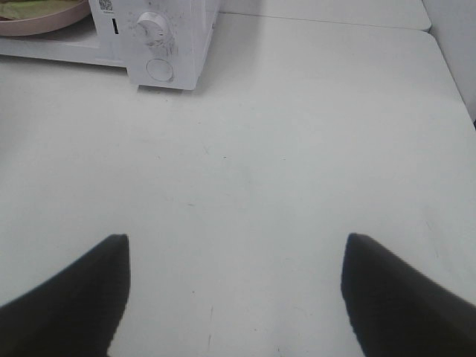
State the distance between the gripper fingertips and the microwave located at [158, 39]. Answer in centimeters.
Close to 38.1cm.
